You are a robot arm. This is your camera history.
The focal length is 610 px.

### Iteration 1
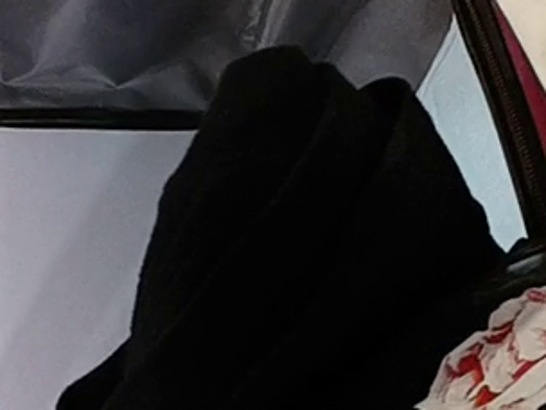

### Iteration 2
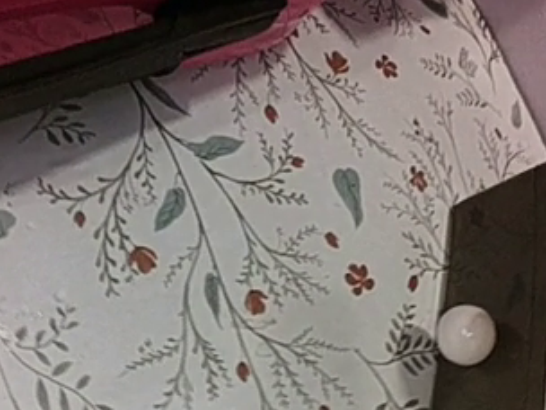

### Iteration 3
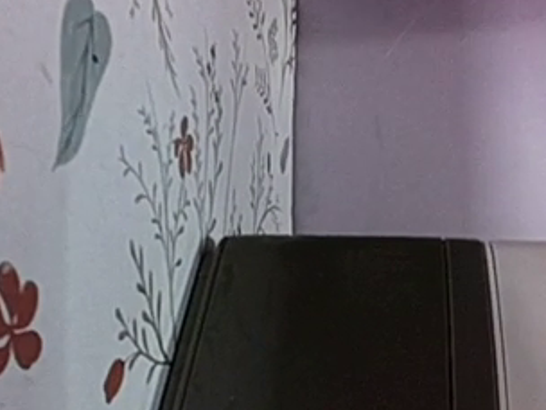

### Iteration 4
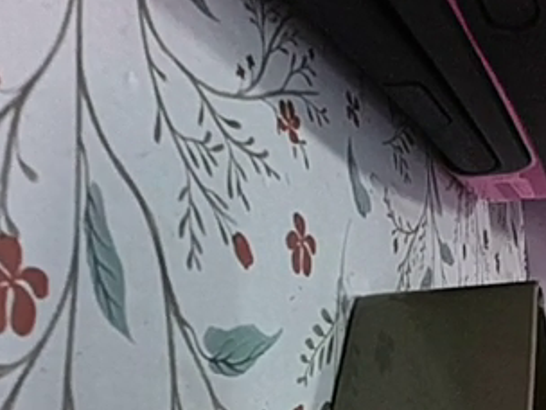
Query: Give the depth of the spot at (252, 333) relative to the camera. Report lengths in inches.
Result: Estimated at 5.7in.
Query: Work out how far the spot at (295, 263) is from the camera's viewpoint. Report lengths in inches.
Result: Its depth is about 6.6in.
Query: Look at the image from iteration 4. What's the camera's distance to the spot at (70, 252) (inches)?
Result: Depth: 4.0in.
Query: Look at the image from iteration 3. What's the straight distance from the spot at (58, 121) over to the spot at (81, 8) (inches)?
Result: Roughly 0.9in in a straight line.
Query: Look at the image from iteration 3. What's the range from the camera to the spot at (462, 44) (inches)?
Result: I'd say 12.1in.
